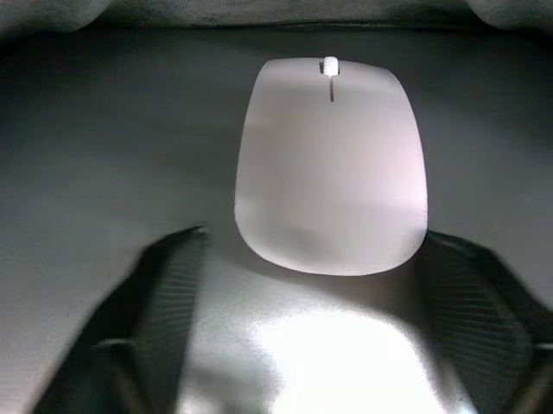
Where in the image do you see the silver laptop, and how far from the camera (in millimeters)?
(285, 361), 87 millimeters

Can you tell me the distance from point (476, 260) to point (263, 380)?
0.189 feet

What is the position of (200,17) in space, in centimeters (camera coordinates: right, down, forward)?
(-3.9, -9.5, 17.0)

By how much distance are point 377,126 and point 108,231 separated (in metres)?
0.090

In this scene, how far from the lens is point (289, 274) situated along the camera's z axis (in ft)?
0.324

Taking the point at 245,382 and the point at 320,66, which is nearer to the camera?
the point at 245,382

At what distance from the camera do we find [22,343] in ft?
0.287

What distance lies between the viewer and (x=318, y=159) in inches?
3.93

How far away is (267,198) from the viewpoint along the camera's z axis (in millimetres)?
94

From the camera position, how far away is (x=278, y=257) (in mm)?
89

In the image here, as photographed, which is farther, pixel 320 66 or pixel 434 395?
pixel 320 66

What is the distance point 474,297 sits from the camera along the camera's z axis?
71mm

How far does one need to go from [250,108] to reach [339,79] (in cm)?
3.5

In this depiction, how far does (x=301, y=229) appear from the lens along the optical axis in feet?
0.293

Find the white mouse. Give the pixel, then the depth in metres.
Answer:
(331,164), 0.099 metres

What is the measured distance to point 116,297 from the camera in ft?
0.213

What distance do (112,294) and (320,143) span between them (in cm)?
6.9

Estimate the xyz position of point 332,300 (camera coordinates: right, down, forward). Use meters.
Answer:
(0.015, 0.026, 0.095)
